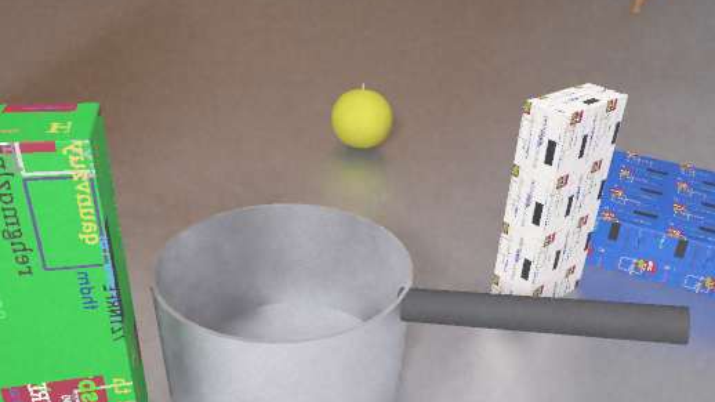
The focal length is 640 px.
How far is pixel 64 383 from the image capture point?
36.3cm

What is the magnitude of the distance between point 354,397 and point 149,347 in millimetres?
182

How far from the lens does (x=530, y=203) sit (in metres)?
0.49

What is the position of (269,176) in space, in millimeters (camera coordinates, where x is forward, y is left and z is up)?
(775, 102, 29)

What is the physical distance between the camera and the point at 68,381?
0.36m

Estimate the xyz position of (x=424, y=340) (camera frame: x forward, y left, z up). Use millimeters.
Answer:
(509, -55, -113)

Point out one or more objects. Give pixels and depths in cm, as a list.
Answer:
- pot [318,294]: 53.6 cm
- box [556,189]: 48.3 cm

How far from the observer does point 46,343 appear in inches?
13.77

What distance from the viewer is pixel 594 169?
514 mm

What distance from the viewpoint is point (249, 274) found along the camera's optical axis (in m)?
0.52

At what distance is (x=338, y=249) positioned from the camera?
0.51 m

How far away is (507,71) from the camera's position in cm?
126.5

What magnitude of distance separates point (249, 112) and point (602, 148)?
58.6cm
